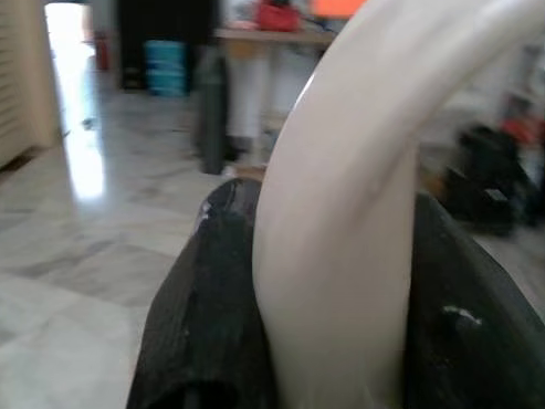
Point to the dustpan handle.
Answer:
[371,169]

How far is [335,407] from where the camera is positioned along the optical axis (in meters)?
0.06

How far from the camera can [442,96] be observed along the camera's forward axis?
0.254ft

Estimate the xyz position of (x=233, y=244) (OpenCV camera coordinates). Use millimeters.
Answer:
(-6, 6, 68)

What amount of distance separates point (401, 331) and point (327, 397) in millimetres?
14

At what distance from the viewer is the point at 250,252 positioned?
0.07 metres

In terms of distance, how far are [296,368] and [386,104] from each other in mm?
43

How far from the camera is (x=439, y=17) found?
2.78 inches

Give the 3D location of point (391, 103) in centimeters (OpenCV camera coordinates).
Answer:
(2.0, -1.7, 7.3)

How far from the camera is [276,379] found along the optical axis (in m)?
0.06

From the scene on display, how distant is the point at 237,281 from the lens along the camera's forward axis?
0.06 m

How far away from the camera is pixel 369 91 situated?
0.248 ft

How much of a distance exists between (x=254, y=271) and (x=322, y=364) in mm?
15

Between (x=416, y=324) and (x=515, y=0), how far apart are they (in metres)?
0.05

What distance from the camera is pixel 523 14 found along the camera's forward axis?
0.07 meters
